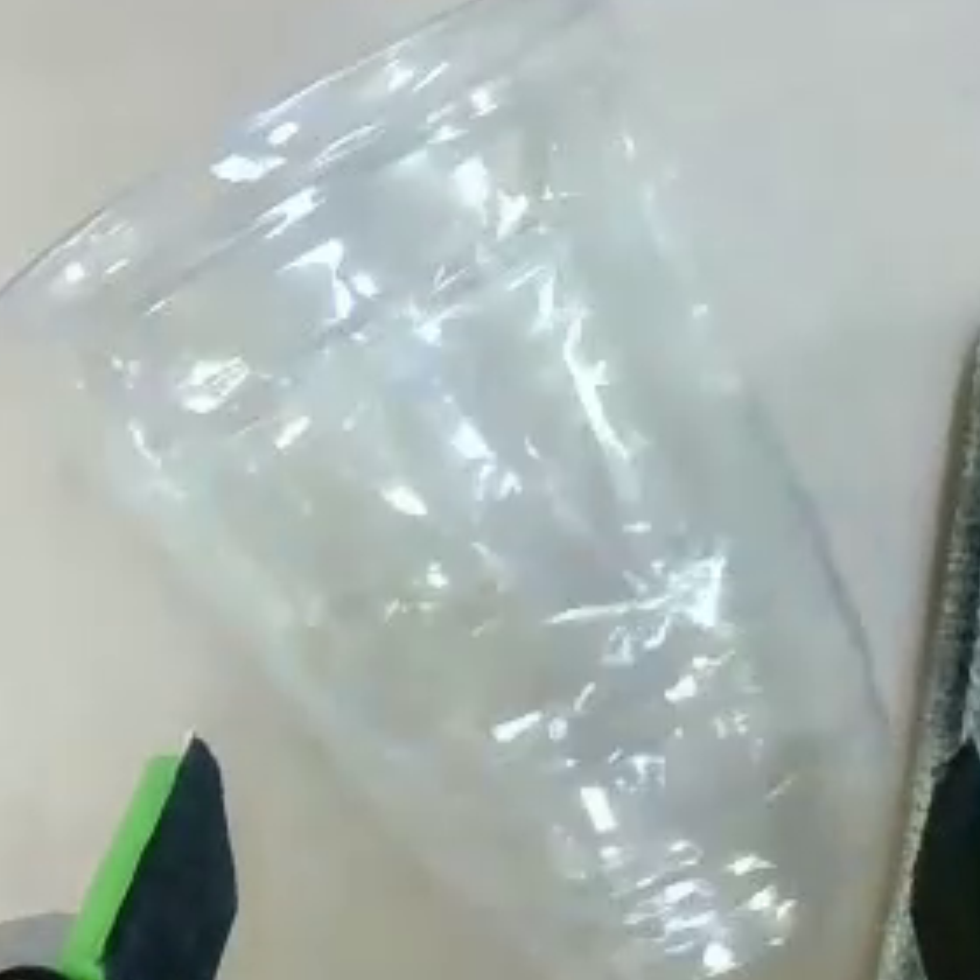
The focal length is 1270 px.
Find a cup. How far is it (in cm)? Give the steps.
Location: (432, 603)
Endpoints: (267, 110), (727, 976)
Size in pixels = sqrt((727 - 267)**2 + (976 - 110)**2) = 981 px
Actual size ~ 15.7 cm
Distance = focal length * actual size / size in pixels = 1270 * 15.7 / 981 = 20.3 cm
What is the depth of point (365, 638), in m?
0.19
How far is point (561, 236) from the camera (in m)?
0.19
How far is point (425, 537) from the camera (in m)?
0.19
